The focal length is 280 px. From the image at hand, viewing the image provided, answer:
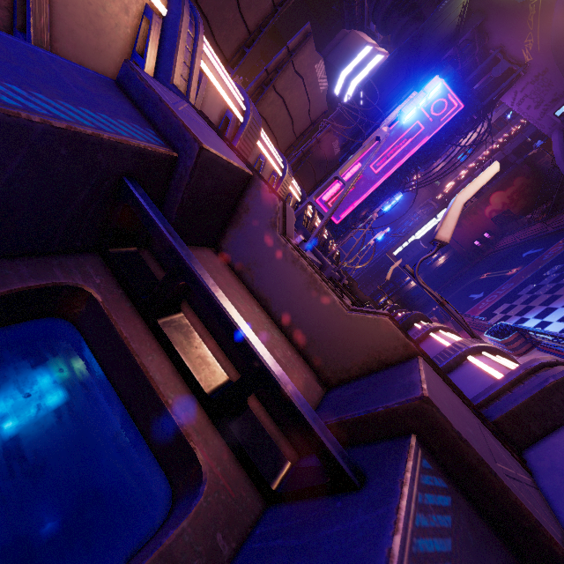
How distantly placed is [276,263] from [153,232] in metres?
0.80

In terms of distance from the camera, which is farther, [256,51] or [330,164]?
[256,51]

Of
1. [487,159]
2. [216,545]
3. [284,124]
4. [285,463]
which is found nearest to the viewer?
[216,545]

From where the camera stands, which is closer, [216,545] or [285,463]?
[216,545]

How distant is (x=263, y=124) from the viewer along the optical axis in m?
9.99

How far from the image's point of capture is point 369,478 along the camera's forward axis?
99 centimetres

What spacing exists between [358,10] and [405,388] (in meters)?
71.4

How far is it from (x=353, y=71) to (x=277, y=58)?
161 feet

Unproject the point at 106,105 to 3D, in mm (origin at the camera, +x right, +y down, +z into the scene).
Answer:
(-837, -841, 1342)

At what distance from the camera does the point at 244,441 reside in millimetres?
1160

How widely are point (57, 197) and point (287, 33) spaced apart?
287 ft

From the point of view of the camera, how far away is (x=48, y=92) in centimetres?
111

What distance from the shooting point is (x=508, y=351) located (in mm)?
12070

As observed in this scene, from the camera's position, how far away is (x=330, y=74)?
4869 centimetres

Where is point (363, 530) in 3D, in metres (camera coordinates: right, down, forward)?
(0.23, 0.71, 0.80)

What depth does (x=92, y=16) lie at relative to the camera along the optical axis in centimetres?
201

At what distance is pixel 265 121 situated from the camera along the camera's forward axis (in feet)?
32.7

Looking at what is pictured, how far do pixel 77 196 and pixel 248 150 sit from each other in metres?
3.35

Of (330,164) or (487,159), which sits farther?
(487,159)

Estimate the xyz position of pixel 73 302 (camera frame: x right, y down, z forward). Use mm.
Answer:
(-952, 95, 1288)

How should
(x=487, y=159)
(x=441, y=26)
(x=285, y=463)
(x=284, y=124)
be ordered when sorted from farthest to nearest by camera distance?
(x=487, y=159), (x=441, y=26), (x=284, y=124), (x=285, y=463)

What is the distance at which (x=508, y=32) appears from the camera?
19.3 m

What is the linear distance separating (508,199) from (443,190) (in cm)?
816
